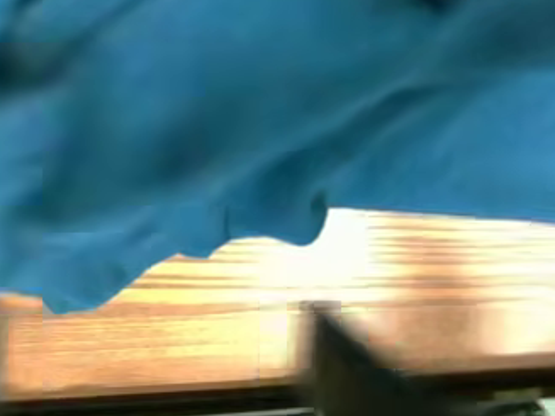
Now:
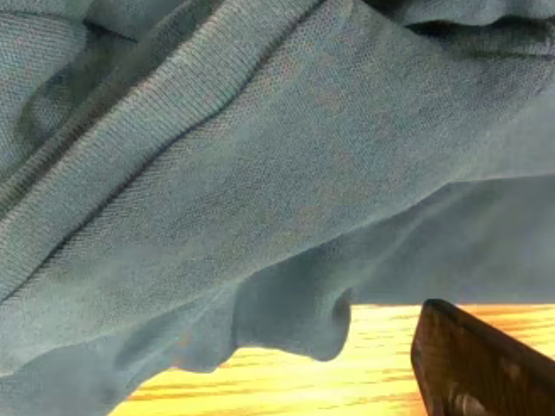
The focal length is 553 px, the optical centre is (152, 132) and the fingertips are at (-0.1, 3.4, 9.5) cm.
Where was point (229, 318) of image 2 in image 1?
[223, 209]
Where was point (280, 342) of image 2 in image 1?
[271, 227]
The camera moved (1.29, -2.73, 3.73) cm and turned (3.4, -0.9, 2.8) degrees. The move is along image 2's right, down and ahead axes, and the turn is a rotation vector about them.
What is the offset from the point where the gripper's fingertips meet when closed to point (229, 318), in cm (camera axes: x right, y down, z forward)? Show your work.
Same point in image 1: (223, 209)
Lens distortion: small
With the camera's turn undone = (223, 209) rotated by (-3.4, 0.9, -2.8) degrees = (237, 239)
Parallax in y = 239 - 318 = -79 px
Pixels from centre = 239 - 132 = 107 px
Depth = (focal length × move down - pixels from centre × move ahead) / parallax = (553 × (-2.73) - 107 × 3.73) / (-79) = (-1509.69 - 399.11) / (-79) = -1908.8 / (-79) = 24.2 cm
Right of the camera = (x - centre x) × depth / focal length = (229 - 152) × 24.2 / 553 = 3.4 cm
Down from the camera = (y - centre y) × depth / focal length = (318 - 132) × 24.2 / 553 = 8.1 cm
From the fingertips = (right, down, depth) - fingertips = (3.4, 8.1, 24.2) - (-0.1, 3.4, 9.5) = (3.5, 4.7, 14.7) cm
Would closing now pinch that exact spot? no
